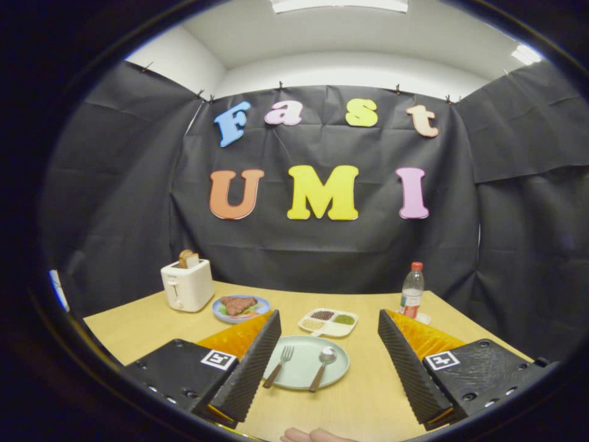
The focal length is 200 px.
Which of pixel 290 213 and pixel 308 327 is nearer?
pixel 308 327

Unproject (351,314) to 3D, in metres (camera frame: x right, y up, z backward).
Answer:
(0.169, -0.342, -0.547)

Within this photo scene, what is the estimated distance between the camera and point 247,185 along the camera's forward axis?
3.400 ft

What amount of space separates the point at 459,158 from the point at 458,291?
90.5 cm

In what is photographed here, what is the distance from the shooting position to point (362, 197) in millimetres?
946

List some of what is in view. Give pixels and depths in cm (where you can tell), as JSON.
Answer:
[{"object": "bottle", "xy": [411, 290], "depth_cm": 43.5}, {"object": "white toaster", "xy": [187, 285], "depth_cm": 51.5}, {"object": "fork", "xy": [284, 357], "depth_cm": 33.8}, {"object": "pale green plate", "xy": [302, 376]}]

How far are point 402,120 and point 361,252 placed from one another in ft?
3.07

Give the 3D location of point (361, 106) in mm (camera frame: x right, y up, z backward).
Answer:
(365, 819, -971)

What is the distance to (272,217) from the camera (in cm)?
100.6

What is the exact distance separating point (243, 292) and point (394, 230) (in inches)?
31.11

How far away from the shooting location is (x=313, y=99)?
1.03 meters

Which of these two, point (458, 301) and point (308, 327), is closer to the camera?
point (308, 327)

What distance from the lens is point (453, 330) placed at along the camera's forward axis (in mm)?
324

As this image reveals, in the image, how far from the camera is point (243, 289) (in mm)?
824

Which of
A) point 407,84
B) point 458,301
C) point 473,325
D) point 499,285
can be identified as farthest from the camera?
point 407,84

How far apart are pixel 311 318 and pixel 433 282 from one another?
2.399 ft

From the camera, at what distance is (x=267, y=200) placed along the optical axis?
1015 millimetres

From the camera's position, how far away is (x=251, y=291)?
0.81m
